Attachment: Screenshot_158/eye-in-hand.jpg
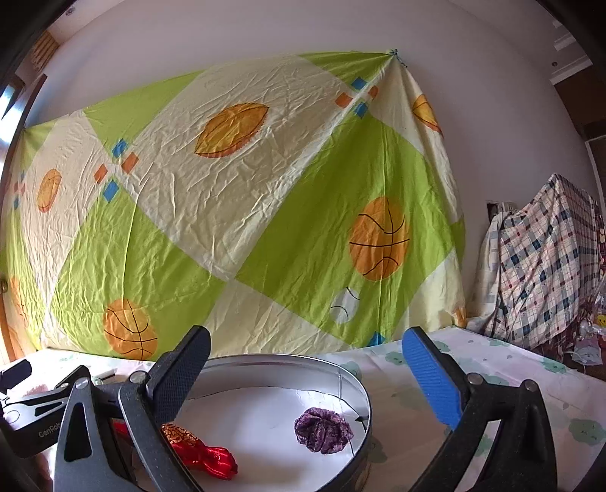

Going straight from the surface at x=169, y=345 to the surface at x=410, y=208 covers 58 cm.
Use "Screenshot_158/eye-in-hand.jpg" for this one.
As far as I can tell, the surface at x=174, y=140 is 37 cm from the camera.
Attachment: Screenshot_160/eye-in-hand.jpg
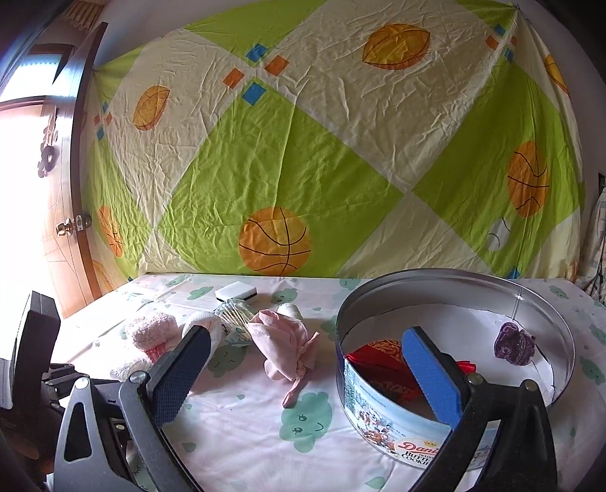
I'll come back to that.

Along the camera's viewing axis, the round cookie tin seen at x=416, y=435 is 10 cm out.
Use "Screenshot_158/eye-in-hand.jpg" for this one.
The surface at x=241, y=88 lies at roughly 38 cm from the camera.
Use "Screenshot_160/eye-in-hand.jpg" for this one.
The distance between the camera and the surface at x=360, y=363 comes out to 15 cm.
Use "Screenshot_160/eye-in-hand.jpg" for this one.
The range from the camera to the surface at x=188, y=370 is 8 cm.
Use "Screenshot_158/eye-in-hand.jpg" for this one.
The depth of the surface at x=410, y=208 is 45 cm.
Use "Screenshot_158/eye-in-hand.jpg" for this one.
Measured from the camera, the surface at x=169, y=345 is 40 cm away.
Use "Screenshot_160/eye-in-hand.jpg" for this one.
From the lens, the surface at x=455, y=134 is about 30 cm away.
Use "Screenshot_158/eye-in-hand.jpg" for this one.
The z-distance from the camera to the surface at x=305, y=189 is 41 cm.
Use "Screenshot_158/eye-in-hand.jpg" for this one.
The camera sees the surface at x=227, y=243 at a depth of 39 cm.
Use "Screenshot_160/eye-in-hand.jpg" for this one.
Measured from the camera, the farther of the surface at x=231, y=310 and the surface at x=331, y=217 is the surface at x=331, y=217.
